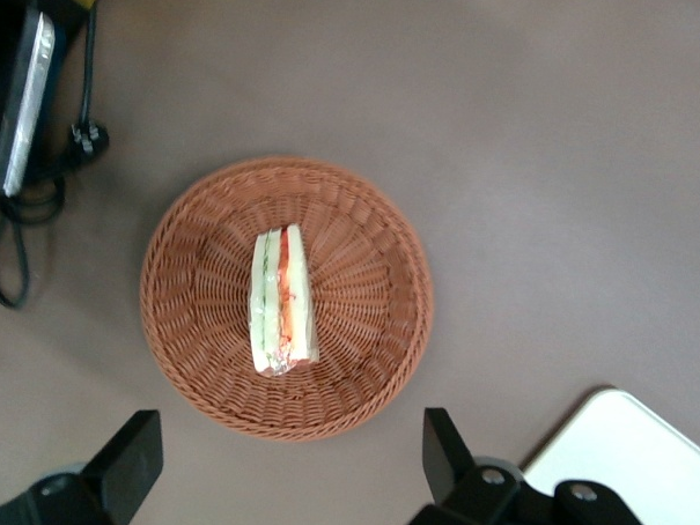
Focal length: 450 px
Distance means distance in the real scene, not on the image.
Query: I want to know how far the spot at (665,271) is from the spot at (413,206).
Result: 29.4 cm
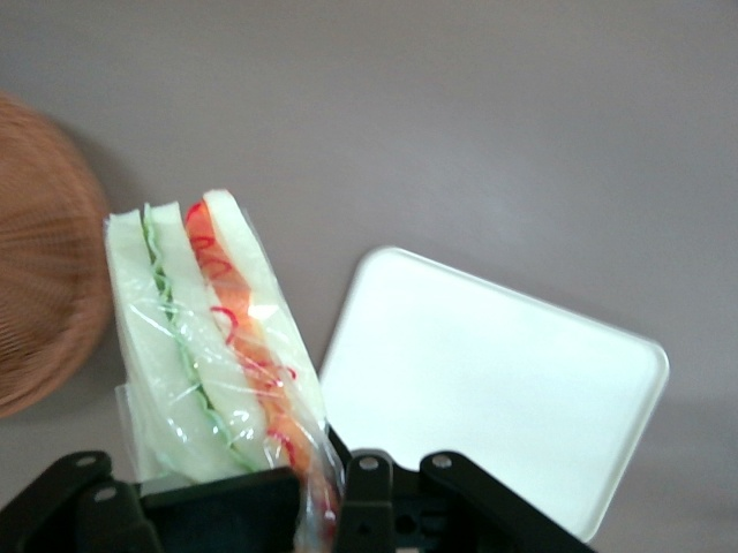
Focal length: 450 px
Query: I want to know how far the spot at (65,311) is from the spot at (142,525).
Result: 39.6 cm
